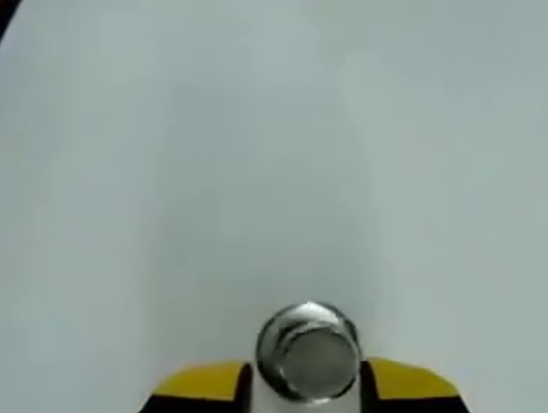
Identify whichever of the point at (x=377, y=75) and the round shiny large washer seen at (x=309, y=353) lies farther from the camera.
The point at (x=377, y=75).
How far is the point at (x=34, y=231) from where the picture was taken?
Approx. 16.6 centimetres.
